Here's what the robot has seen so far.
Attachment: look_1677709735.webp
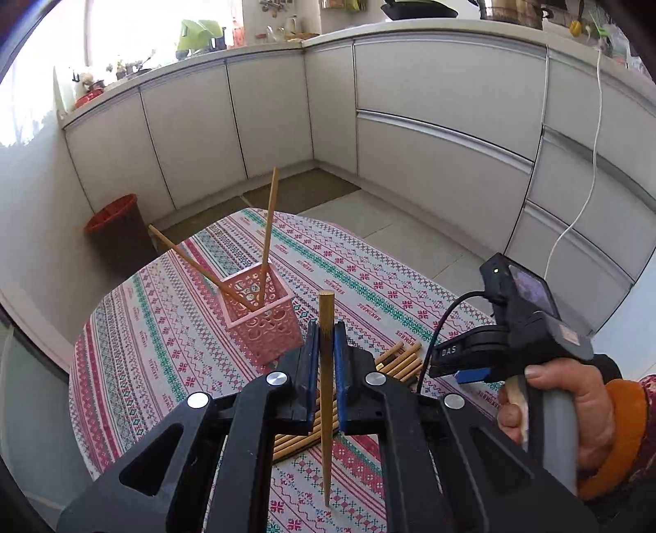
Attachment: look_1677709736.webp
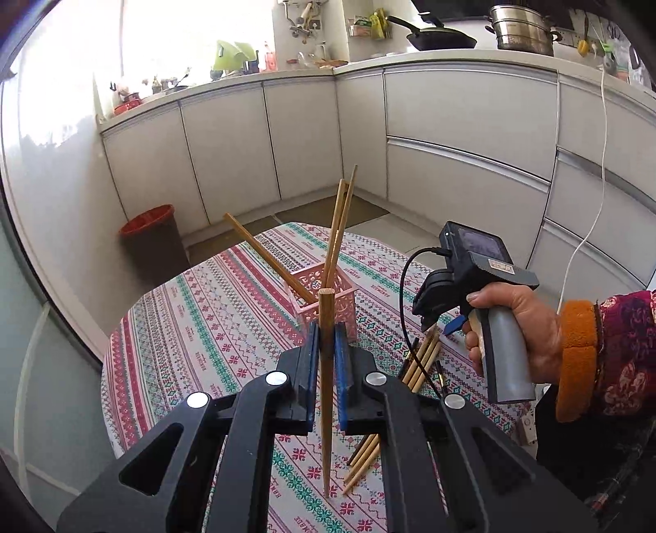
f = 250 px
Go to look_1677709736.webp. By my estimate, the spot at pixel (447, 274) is 23.2 centimetres from the camera.
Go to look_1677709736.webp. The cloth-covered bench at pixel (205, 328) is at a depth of 39.4 centimetres.
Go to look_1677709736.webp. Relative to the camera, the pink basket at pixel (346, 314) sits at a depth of 31.3 centimetres.
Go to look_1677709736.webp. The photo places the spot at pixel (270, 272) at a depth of 50.4 centimetres.
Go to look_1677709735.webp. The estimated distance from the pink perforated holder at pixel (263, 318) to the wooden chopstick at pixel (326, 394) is 14.6 centimetres.
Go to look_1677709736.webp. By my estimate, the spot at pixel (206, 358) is 34.4 centimetres from the camera.
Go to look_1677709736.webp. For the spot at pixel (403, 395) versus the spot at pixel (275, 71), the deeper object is the spot at pixel (275, 71).
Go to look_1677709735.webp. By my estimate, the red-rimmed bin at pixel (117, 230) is 68.5 centimetres from the camera.
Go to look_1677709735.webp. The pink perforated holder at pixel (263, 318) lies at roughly 25.2 centimetres from the camera.
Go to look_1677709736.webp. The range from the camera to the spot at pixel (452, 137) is 71.7 centimetres.
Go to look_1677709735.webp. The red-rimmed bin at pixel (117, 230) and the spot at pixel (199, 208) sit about 49.9 centimetres from each other.
